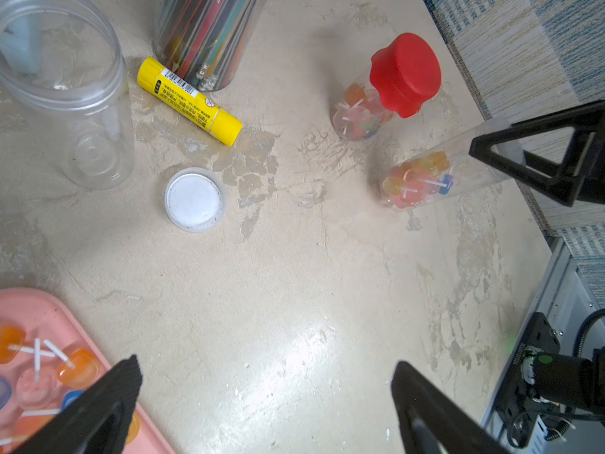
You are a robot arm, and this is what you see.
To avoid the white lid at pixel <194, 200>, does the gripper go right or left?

Right

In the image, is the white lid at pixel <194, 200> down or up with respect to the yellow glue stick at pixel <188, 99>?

Down

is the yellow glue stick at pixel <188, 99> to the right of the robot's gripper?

No

